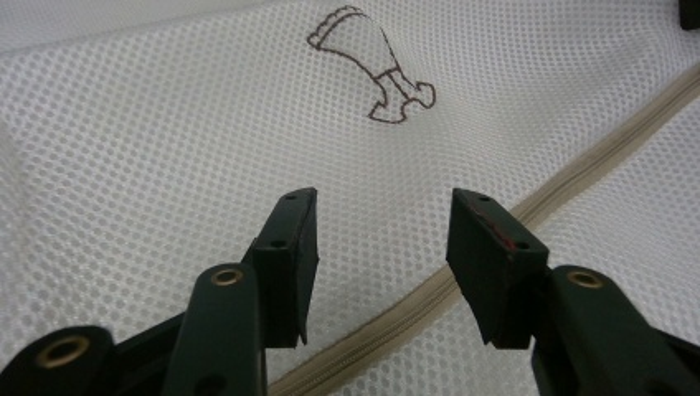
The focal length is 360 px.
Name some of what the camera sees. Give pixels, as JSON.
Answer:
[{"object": "mesh bag", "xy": [165, 149]}]

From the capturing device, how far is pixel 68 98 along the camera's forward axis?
5.97 inches

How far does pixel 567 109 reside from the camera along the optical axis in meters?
0.21

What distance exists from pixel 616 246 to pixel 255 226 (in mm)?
160

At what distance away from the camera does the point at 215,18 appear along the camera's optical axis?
0.615 ft

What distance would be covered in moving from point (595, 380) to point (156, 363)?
6.9 centimetres

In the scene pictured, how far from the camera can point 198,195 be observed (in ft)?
0.49

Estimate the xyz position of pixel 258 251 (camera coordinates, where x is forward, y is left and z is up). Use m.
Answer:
(0.072, 0.018, -0.011)

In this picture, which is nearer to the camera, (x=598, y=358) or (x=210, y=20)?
(x=598, y=358)

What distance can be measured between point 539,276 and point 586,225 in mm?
121

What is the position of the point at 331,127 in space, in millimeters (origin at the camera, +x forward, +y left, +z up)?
(180, 10, 35)

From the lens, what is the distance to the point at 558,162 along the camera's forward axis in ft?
0.61

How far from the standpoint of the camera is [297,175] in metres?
0.16

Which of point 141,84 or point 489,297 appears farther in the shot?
point 141,84

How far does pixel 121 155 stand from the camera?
150 mm

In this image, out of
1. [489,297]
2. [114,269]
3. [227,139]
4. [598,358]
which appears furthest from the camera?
[227,139]

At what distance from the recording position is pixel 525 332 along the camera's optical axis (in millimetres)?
74

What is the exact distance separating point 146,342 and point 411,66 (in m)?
0.20
